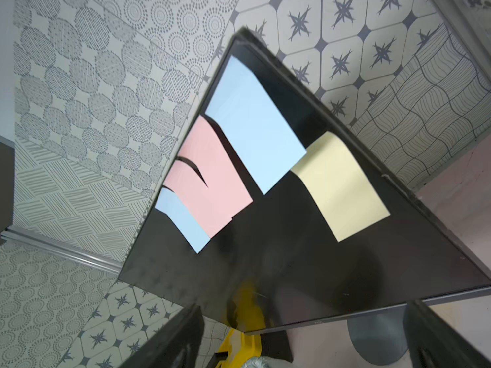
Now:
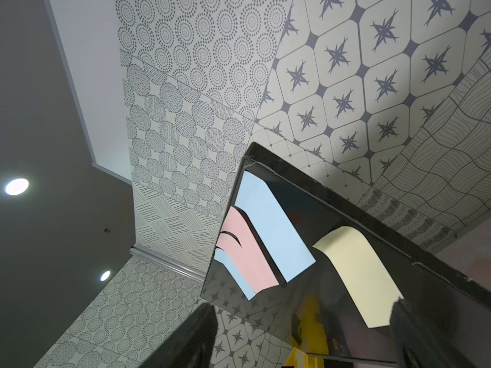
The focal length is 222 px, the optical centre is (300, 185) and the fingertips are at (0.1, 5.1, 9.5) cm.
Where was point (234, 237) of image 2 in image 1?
[192, 166]
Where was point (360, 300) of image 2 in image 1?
[334, 216]
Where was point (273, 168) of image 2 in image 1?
[266, 56]
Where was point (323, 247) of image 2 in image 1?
[301, 166]
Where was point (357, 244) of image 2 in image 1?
[339, 154]
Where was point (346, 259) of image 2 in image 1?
[325, 178]
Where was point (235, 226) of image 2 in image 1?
[198, 147]
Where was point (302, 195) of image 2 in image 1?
[292, 93]
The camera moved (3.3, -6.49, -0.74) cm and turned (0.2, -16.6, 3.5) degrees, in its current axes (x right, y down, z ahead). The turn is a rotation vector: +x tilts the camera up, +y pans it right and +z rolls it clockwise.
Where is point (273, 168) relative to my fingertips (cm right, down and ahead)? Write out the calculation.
Match in image 1: (266, 56)
Lens distortion: small
Without the rotation = (266, 56) rotated by (-0.2, 16.6, -3.5) degrees = (323, 58)
Shift in y = 58 - 168 = -110 px
Pixels from centre = 58 - 185 = -127 px
Depth = (focal length * move down - pixels from centre * move ahead) / shift = (222 * (-6.49) - (-127) * (-0.74)) / (-110) = (-1440.78 - 93.98) / (-110) = -1534.76 / (-110) = 14.0 cm
Right of the camera = (x - centre x) * depth / focal length = (273 - 300) * 14.0 / 222 = -1.7 cm
Down from the camera = (y - centre y) * depth / focal length = (168 - 185) * 14.0 / 222 = -1.1 cm
Offset = (right, down, depth) - fingertips = (-1.7, -1.1, 14.0) - (0.1, 5.1, 9.5) = (-1.8, -6.2, 4.5) cm
Between the fingers? no
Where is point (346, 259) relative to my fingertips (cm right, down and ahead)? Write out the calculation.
Match in image 1: (325, 178)
Lens distortion: small
Without the rotation = (325, 178) rotated by (-0.2, 16.6, -3.5) degrees = (394, 175)
Shift in y = 175 - 259 = -84 px
Pixels from centre = 175 - 185 = -10 px
Depth = (focal length * move down - pixels from centre * move ahead) / shift = (222 * (-6.49) - (-10) * (-0.74)) / (-84) = (-1440.78 - 7.4) / (-84) = -1448.18 / (-84) = 17.2 cm
Right of the camera ~ 3.6 cm
Down from the camera ~ 5.4 cm
Offset = (right, down, depth) - fingertips = (3.6, 5.4, 17.2) - (0.1, 5.1, 9.5) = (3.5, 0.3, 7.7) cm
Between the fingers? no
